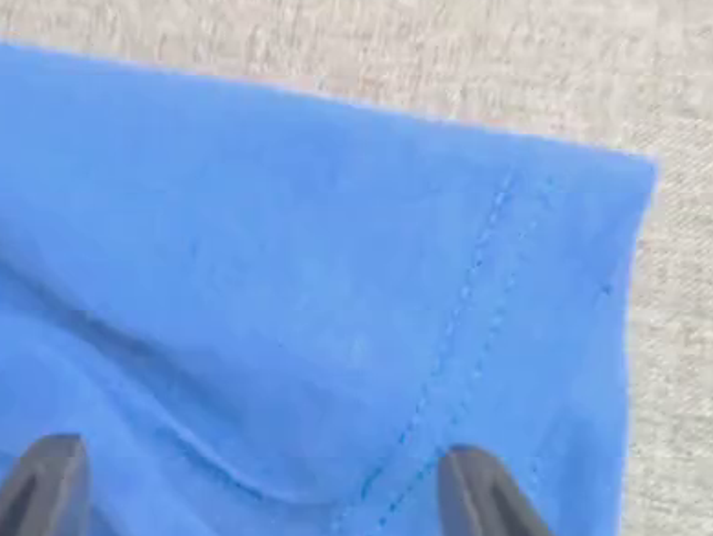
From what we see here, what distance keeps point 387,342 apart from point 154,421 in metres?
0.035

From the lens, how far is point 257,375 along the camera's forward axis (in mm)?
123

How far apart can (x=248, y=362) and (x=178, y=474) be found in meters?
0.019

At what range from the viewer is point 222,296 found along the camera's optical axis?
0.411 feet

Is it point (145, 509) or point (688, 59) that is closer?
point (145, 509)

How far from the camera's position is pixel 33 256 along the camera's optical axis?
0.411 ft

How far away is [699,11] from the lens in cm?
16.9

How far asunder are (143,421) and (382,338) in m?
0.036

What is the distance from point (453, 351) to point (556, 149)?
1.34 inches

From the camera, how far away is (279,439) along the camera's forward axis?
12.3 cm

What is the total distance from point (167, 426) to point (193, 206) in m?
0.032

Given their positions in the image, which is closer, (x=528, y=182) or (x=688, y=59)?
(x=528, y=182)

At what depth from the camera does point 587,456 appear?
131 millimetres

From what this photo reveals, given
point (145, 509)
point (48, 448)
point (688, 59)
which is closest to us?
point (48, 448)

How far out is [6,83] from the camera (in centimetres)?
13.1

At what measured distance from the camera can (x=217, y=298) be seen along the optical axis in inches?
4.93

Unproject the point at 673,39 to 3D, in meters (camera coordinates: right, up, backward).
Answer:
(0.052, 0.038, -0.166)

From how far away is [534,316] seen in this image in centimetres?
13.1

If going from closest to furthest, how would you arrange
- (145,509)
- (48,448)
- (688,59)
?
(48,448)
(145,509)
(688,59)

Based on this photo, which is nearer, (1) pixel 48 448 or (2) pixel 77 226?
(1) pixel 48 448

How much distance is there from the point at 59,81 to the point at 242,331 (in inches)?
1.84

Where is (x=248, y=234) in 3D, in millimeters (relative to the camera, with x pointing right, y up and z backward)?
(-16, 5, -129)

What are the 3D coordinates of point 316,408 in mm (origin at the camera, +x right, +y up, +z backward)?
(-6, -19, -122)
